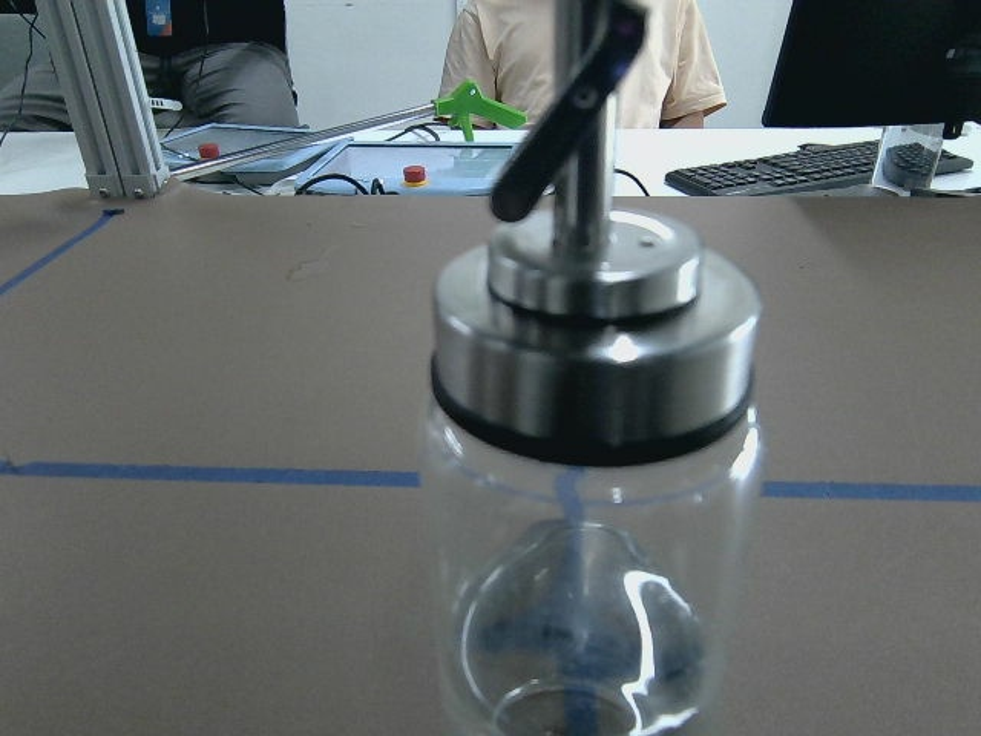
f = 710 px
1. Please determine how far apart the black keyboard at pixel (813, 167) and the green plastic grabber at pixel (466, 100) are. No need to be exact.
52 cm
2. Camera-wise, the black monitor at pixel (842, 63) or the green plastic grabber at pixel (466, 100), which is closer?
the black monitor
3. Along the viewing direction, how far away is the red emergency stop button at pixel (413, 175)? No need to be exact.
91 cm
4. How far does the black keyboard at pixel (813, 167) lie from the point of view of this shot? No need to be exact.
100 cm
